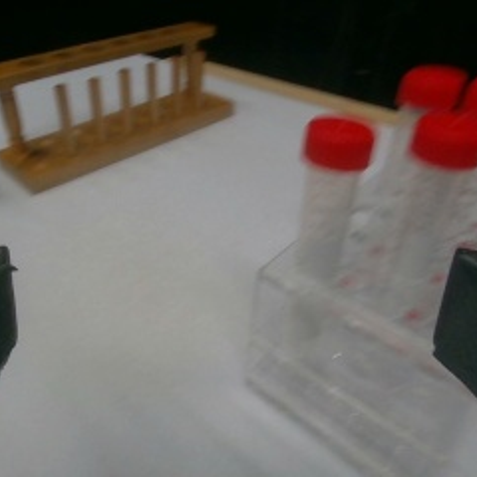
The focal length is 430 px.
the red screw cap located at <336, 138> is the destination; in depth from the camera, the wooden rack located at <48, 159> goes closer
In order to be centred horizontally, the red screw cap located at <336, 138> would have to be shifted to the left.
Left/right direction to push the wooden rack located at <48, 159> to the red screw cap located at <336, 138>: right.
